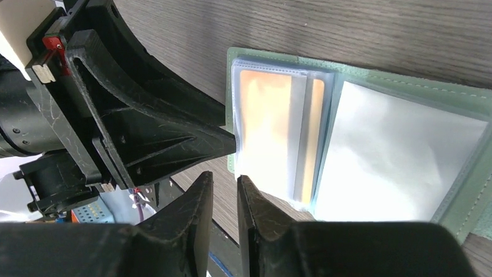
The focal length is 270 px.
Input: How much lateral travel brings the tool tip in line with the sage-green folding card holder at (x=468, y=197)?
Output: 4.2 in to the right.
